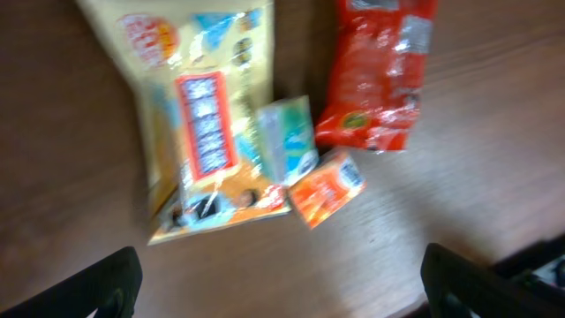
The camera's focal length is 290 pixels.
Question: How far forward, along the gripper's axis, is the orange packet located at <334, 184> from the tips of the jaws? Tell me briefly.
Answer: Around 181 mm to go.

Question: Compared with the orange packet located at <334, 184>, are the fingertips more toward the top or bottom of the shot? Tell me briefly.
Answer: The fingertips are closer to the bottom edge than the orange packet located at <334, 184>.

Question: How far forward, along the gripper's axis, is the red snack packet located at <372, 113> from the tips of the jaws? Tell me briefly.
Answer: Around 204 mm to go.

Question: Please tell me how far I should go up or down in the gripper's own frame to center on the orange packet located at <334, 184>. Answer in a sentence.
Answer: Shift 79 mm down.

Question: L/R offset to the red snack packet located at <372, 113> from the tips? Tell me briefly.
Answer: Close to 88 mm to the right.

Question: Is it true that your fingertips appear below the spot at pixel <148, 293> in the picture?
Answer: No.

